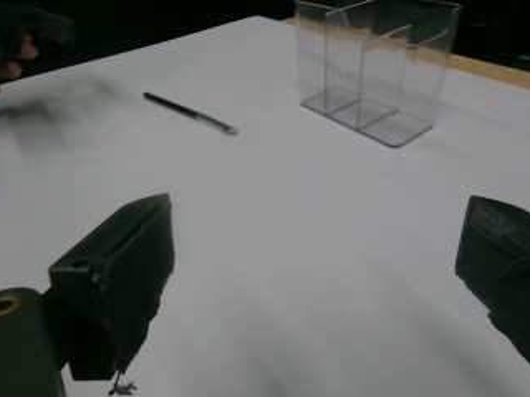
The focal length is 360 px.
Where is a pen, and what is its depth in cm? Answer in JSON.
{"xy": [154, 98], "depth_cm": 41.2}
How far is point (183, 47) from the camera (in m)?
0.560
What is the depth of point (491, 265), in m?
0.077
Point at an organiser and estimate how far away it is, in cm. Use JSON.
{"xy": [373, 43], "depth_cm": 27.2}
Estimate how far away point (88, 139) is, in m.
0.360
